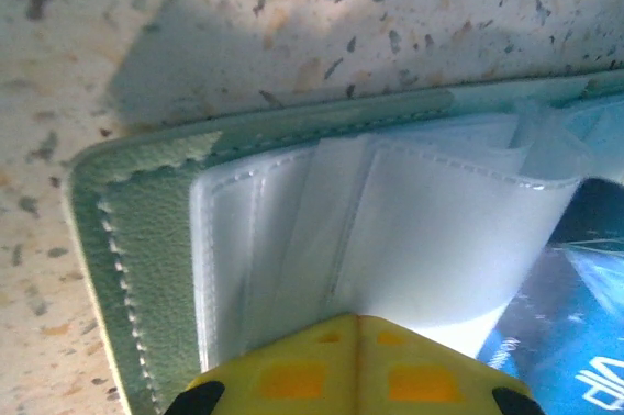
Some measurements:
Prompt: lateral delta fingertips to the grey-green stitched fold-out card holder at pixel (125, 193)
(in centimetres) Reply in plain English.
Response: To be in line with the grey-green stitched fold-out card holder at pixel (125, 193), the fingertips should slide 2.7 cm to the left.

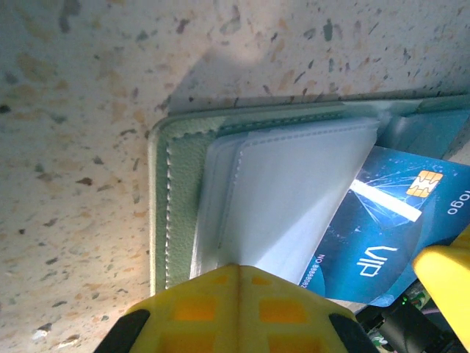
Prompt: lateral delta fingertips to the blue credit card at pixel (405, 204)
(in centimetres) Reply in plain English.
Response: To be in line with the blue credit card at pixel (405, 204), the fingertips should slide 6.3 cm to the right.

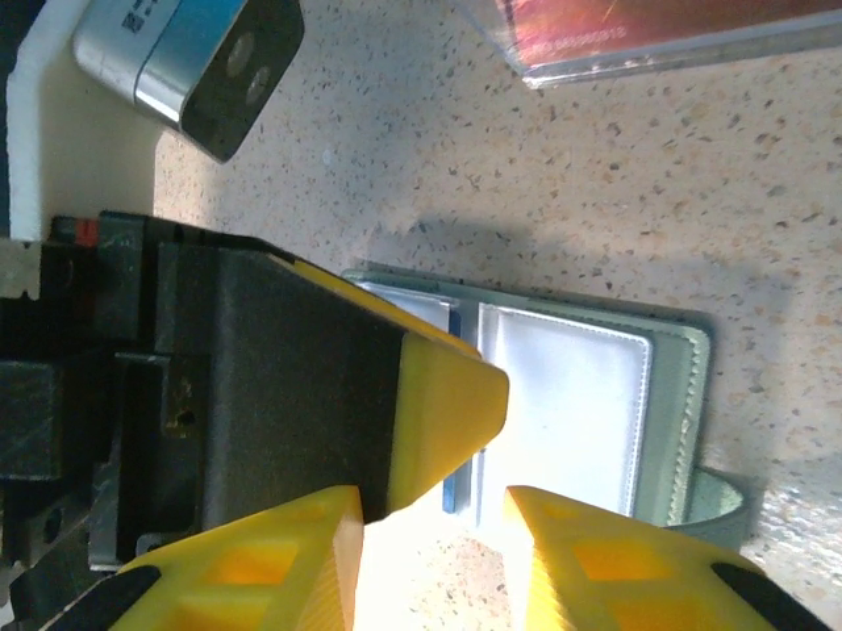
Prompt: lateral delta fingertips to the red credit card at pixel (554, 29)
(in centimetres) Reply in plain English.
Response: To be in line with the red credit card at pixel (554, 29), the fingertips should slide 3.7 cm to the right.

